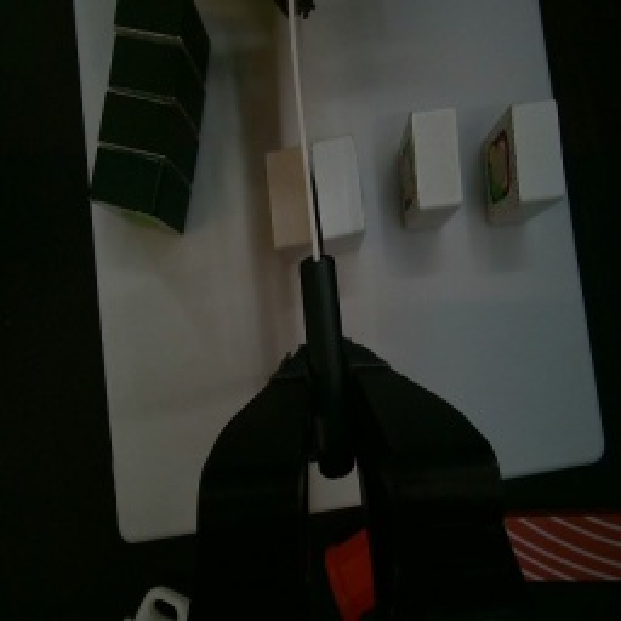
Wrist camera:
- Need depth of pixel (602, 469) from the camera.
- 19.7 cm
- How distant is the white slice at pixel (338, 185) from pixel (54, 219)?
- 16.9 cm
- Quick one: depth of the narrow beige slice at pixel (287, 195)?
- 18.2 cm
- Is the separation between pixel (23, 100) and the camera under 43 cm? Yes or no?
- yes
